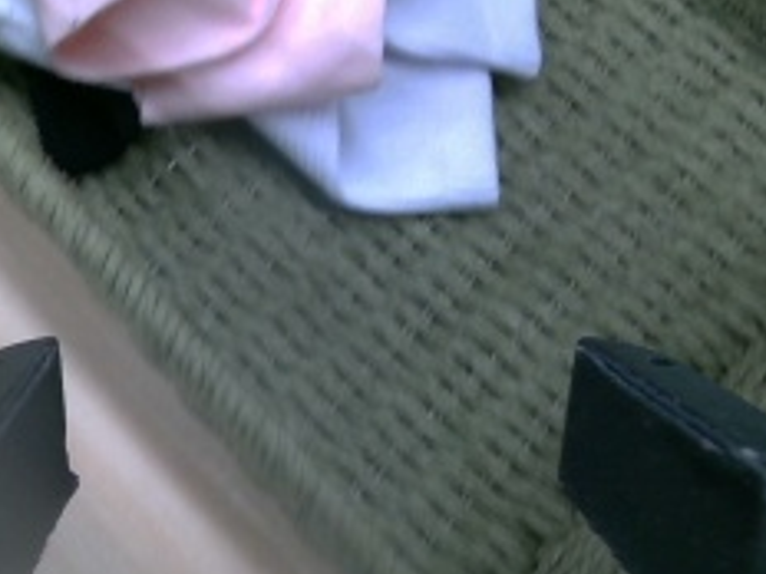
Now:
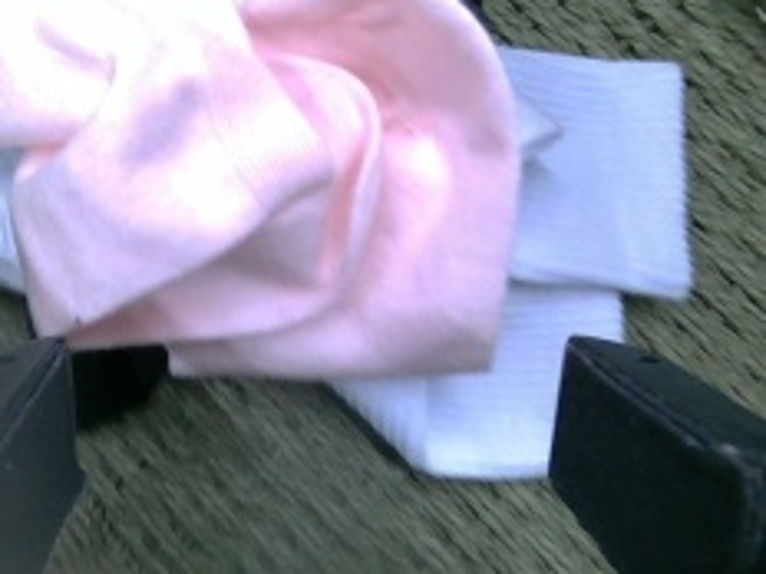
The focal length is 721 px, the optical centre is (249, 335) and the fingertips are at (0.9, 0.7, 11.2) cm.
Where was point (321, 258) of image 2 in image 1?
out of view
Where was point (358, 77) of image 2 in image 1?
out of view
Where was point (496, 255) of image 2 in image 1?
out of view
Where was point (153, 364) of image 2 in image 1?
[128, 123]
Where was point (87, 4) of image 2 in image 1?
out of view
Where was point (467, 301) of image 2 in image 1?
[358, 17]
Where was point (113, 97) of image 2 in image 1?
out of view
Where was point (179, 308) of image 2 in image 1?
[144, 42]
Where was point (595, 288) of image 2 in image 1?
[469, 64]
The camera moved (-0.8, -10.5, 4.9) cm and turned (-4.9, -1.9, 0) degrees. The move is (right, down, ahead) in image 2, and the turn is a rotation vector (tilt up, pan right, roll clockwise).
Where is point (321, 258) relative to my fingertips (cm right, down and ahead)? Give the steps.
Same point in image 1: out of view, so can't triangulate
Depth by eye: about 16.3 cm
Right of the camera = (x - centre x) * depth / focal length = (321 - 249) * 16.3 / 721 = 1.6 cm
Down from the camera = (y - centre y) * depth / focal length = (258 - 335) * 16.3 / 721 = -1.7 cm
From the fingertips = (right, down, depth) - fingertips = (1.6, -1.7, 16.3) - (0.9, 0.7, 11.2) = (0.7, -2.4, 5.1) cm
Between the fingers? no
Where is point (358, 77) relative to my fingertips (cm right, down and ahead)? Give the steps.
Same point in image 1: out of view, so can't triangulate
Depth by eye: about 16.2 cm
Right of the camera = (x - centre x) * depth / focal length = (358 - 249) * 16.2 / 721 = 2.4 cm
Down from the camera = (y - centre y) * depth / focal length = (77 - 335) * 16.2 / 721 = -5.8 cm
From the fingertips = (right, down, depth) - fingertips = (2.4, -5.8, 16.2) - (0.9, 0.7, 11.2) = (1.5, -6.5, 5.0) cm
Between the fingers? no
